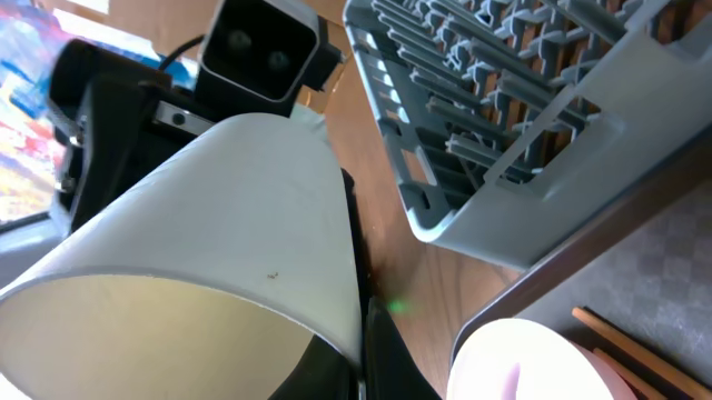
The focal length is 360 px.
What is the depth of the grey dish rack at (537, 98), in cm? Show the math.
Physical size ≈ 21.6 cm
Edge pixels: (382, 135), (695, 135)
Size in the image = 695 − 382 = 313 px
Distance = focal length × physical size / size in the image = 360 × 21.6 / 313 = 24.8 cm
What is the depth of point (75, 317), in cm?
9.2
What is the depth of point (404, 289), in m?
0.423
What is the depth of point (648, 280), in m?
0.207
